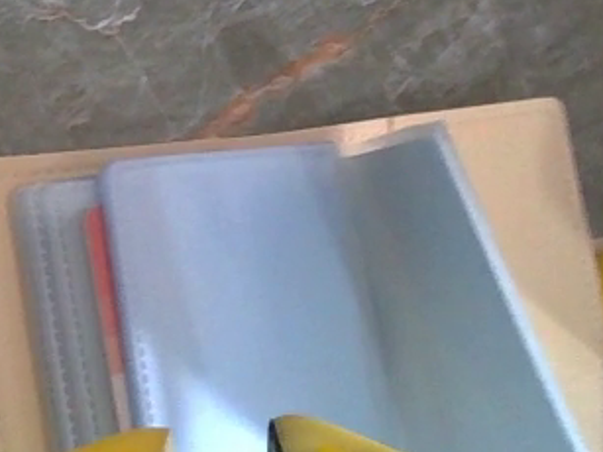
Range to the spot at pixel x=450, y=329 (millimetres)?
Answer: Around 156 millimetres.
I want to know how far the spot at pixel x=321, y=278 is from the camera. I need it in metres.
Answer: That's 0.158 metres.
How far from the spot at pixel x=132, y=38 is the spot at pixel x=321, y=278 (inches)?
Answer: 2.4 inches
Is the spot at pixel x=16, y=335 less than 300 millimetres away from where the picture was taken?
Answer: Yes
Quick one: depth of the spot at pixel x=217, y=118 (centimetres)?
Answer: Its depth is about 15.7 centimetres.
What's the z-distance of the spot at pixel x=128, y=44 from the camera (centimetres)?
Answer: Maybe 14.5 centimetres.
